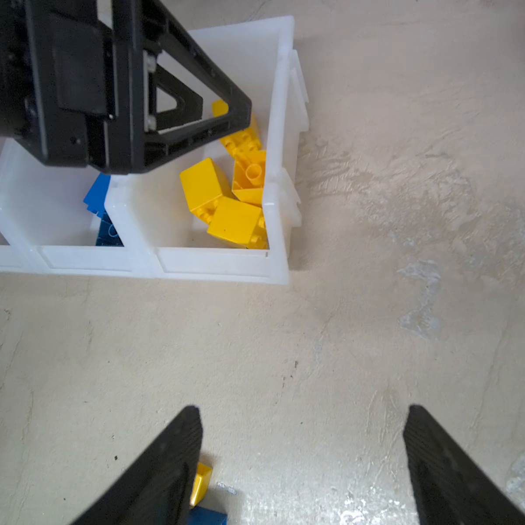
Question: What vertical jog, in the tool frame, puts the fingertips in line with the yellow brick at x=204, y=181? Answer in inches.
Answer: It's 1.1 in up.

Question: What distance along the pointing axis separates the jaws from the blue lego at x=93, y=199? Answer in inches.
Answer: Roughly 9.1 in ahead of the tips.

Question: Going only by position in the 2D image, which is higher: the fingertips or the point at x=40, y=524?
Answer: The fingertips are higher in the 2D image.

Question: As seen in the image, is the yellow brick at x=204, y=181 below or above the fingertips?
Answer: The yellow brick at x=204, y=181 appears above the fingertips in the image.

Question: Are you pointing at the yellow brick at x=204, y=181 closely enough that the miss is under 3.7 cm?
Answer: No.

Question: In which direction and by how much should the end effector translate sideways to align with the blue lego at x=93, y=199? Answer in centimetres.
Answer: 20.8 cm left, roughly.

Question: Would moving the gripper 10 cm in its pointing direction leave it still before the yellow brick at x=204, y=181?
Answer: Yes.

